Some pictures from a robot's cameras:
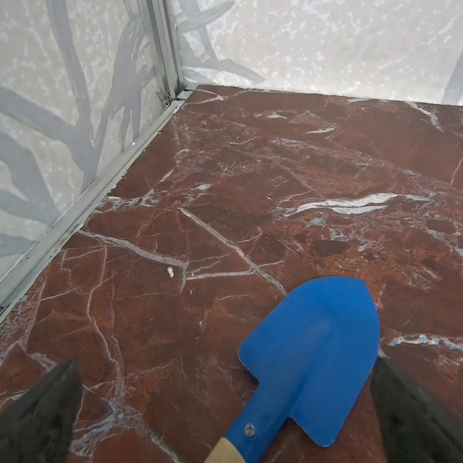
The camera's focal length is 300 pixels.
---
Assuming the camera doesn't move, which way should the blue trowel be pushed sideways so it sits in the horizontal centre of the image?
left
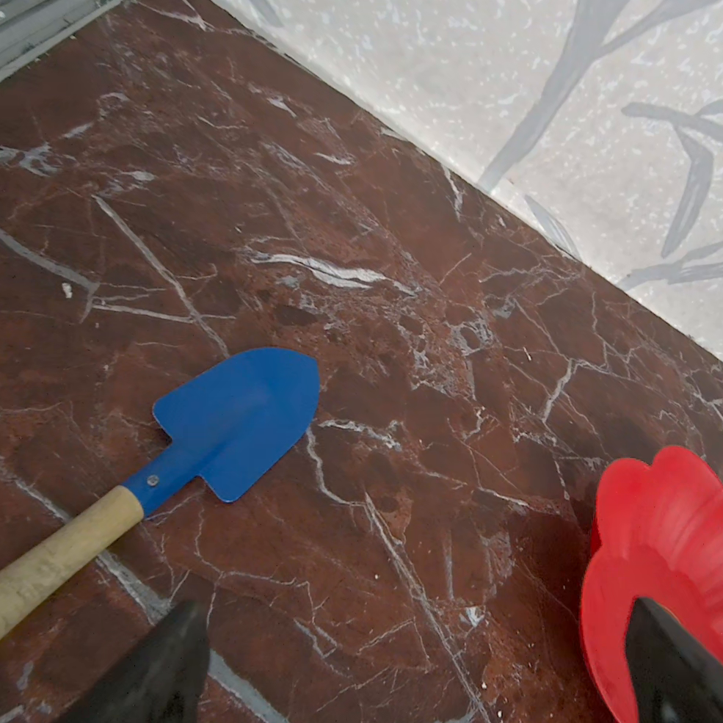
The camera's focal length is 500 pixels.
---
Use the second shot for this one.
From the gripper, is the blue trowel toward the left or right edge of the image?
left
